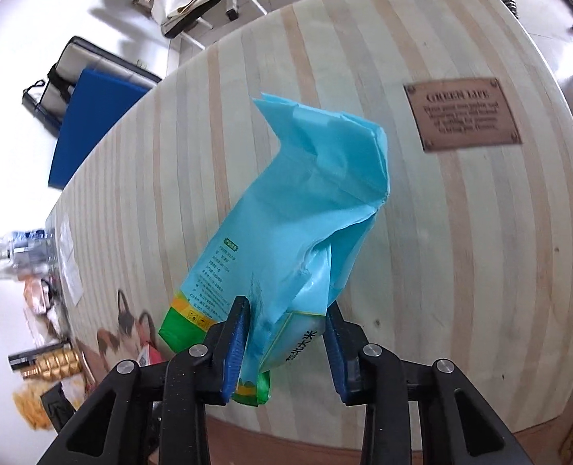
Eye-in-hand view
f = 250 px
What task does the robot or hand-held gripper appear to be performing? Grasping or handling a bag
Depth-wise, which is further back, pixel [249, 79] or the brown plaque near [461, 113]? Pixel [249, 79]
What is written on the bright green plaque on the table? The plaque is brown, not green.
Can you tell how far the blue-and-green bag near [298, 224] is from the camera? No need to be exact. Around 11 centimetres
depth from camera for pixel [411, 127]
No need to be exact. Around 12 centimetres
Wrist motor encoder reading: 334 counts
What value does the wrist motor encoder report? The wrist motor encoder reports 334 counts.
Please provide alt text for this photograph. Black gripper fingers reach toward a crinkled, light-blue bag on a striped wooden table.
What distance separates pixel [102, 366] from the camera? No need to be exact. Around 36 centimetres
